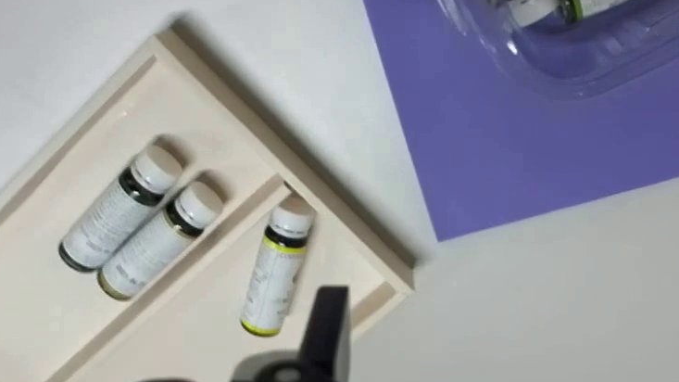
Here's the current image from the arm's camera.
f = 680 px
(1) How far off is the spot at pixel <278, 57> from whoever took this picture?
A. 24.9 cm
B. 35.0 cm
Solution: B
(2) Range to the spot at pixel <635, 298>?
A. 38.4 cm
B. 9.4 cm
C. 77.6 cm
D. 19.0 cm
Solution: A
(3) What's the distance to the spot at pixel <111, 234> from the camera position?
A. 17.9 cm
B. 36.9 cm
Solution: B
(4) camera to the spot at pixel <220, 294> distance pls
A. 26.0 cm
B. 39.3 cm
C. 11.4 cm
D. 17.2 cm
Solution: B
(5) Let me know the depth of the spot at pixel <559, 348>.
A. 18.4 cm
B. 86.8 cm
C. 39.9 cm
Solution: C
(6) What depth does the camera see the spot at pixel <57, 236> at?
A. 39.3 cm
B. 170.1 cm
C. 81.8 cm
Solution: A
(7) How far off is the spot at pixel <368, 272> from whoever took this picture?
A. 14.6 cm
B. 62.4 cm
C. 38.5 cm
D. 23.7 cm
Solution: C
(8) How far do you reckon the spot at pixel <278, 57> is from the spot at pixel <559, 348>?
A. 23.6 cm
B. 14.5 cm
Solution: A
